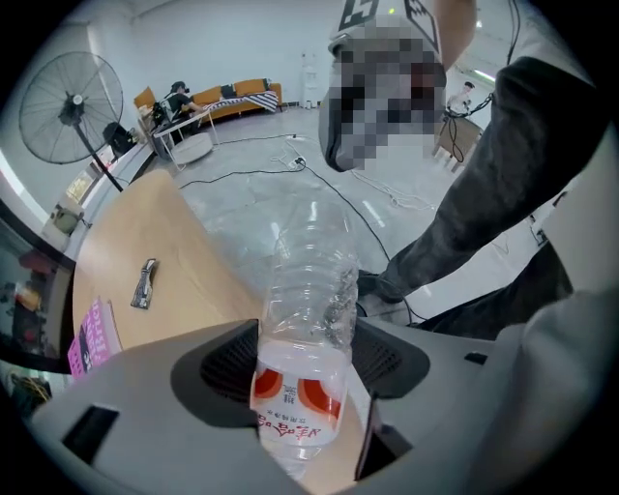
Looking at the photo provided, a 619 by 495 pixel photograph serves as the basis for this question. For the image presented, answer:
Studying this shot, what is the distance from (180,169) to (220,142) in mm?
595

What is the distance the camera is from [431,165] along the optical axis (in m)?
1.36

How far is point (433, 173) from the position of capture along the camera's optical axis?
1260mm

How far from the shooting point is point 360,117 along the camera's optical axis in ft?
0.29

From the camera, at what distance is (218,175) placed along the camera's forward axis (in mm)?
1030

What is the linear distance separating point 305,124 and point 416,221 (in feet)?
6.32

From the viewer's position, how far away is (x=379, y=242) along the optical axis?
77.2cm

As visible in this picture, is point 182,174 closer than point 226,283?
No

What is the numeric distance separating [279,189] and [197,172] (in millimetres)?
872

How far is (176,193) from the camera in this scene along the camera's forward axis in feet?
0.90

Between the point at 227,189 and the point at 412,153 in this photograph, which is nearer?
the point at 227,189

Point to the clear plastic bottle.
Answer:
[308, 289]

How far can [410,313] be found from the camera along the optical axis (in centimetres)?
58.3

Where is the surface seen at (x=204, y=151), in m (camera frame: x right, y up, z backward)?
(-1.041, 0.994, -1.149)

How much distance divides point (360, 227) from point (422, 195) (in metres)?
0.78

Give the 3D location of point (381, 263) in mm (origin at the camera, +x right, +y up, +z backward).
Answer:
(391, -80, -708)

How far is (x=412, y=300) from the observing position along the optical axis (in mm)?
628

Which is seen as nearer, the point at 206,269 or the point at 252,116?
the point at 206,269
